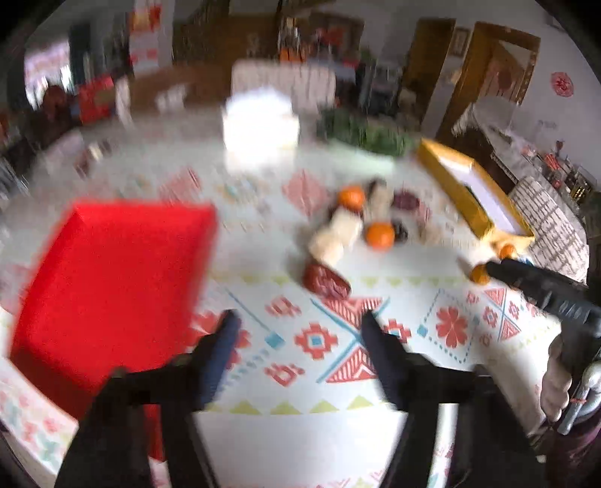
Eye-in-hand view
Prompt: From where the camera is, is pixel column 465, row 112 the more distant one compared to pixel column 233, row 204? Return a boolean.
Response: True

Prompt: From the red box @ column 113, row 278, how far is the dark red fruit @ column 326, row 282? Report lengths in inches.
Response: 8.5in.

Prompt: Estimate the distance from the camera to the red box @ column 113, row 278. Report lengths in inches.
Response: 7.1in.

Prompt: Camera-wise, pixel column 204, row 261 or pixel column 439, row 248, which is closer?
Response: Pixel column 204, row 261.

